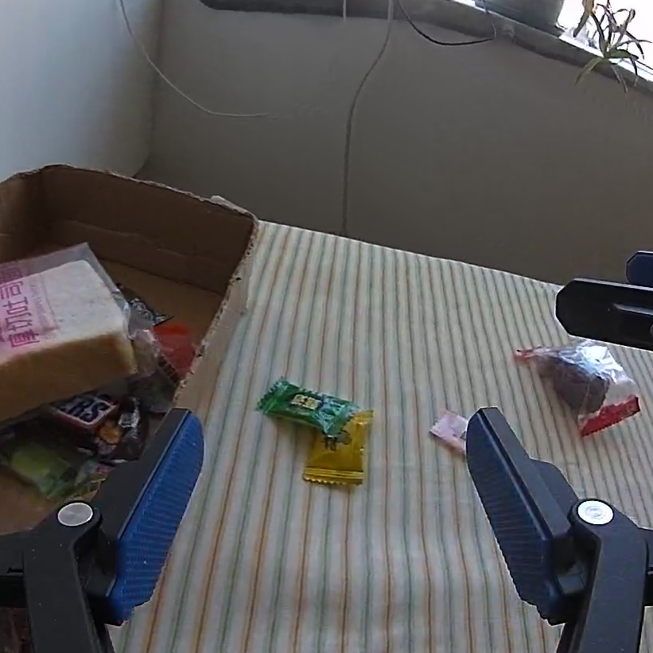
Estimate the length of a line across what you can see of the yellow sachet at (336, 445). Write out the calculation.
Real size ≈ 2.5 cm
Edge pixels: (313, 442), (364, 450)
Apparent size = sqrt((364 - 313)^2 + (450 - 442)^2) = 52 px
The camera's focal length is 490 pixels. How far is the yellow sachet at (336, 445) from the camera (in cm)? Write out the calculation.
Depth = focal length * real size / apparent size = 490 * 2.5 / 52 = 23.6 cm
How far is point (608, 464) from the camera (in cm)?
25.7
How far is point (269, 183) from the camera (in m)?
0.71
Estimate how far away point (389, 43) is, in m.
0.59
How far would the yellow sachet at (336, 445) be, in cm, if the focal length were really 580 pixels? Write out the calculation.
Depth = focal length * real size / apparent size = 580 * 2.5 / 52 = 27.9 cm
